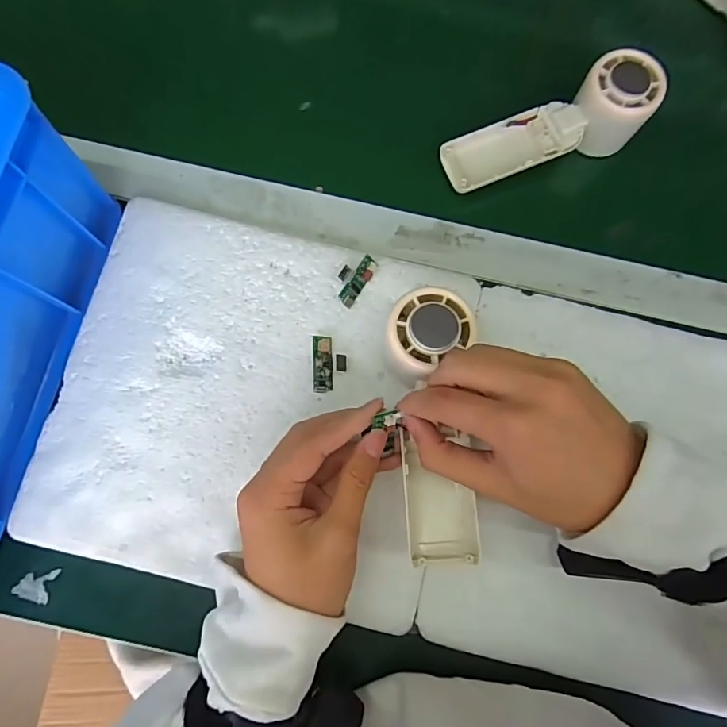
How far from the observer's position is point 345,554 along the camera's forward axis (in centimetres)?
26.5

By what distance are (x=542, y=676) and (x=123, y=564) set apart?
28.5 centimetres

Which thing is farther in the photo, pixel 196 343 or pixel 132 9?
pixel 132 9

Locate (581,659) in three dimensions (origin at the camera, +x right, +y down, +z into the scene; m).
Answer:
(0.143, 0.194, 0.314)

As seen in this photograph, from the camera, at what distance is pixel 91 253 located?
344 mm

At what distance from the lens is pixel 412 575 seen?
0.32 metres

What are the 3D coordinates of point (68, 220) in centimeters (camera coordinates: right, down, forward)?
(-18.7, -9.1, 30.4)

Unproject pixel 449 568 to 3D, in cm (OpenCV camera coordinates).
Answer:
(5.8, 13.8, 32.1)

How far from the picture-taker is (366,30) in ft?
1.45

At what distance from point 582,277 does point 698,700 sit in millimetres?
290

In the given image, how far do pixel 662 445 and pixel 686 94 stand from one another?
1.470ft

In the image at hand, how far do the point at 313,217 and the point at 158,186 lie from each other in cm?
12.1

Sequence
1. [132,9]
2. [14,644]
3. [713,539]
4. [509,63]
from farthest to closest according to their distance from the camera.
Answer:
[14,644] > [132,9] > [509,63] > [713,539]

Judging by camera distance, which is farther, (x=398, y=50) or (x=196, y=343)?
(x=398, y=50)

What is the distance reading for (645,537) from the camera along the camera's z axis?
23.2 centimetres

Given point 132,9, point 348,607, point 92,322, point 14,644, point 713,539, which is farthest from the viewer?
point 14,644

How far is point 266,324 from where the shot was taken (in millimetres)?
343

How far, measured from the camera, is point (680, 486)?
22.8 centimetres

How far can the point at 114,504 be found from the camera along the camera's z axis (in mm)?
316

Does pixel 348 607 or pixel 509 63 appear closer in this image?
pixel 348 607

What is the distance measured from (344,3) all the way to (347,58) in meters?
0.04

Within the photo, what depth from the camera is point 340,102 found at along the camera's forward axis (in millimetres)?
492

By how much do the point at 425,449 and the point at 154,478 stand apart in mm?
186
